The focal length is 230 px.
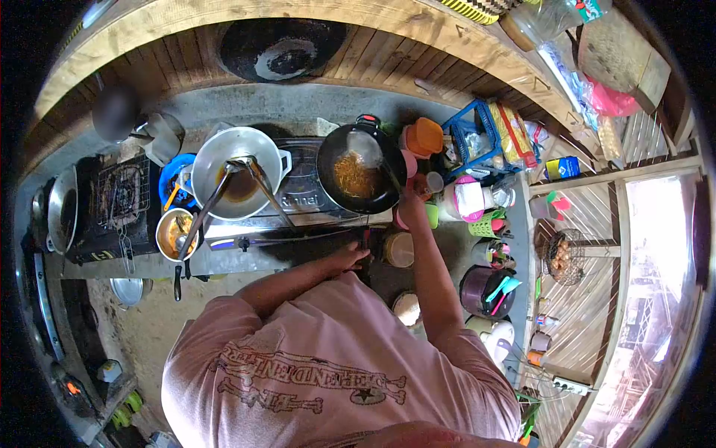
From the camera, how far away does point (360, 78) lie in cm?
64.3

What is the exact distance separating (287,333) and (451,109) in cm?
100.9

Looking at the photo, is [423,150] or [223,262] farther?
[423,150]

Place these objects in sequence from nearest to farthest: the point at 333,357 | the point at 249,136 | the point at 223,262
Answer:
the point at 333,357
the point at 249,136
the point at 223,262

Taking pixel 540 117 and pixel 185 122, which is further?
pixel 540 117

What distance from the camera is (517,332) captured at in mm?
997

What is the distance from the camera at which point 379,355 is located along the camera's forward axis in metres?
0.261

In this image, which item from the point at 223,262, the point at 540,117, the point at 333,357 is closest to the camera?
the point at 333,357

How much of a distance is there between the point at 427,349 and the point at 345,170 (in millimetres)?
646

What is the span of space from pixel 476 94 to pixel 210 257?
1228mm

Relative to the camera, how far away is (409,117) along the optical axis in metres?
0.906

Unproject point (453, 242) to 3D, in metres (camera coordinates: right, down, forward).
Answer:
(0.485, 0.049, 1.145)

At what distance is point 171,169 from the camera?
2.187 feet

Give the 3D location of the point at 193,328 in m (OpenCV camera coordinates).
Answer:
(-0.230, 0.131, 0.230)

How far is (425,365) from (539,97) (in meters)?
0.485

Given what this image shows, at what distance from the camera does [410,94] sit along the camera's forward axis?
0.736m

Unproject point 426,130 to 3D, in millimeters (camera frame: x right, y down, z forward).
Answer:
(274, -426, 861)

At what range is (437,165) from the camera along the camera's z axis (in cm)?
109.0

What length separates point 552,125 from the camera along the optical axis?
71.5 centimetres

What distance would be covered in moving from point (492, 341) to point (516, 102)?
108.0 cm

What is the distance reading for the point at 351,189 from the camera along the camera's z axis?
81.1 centimetres

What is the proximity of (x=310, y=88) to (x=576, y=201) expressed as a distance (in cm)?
129.3

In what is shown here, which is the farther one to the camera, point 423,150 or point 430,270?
point 423,150
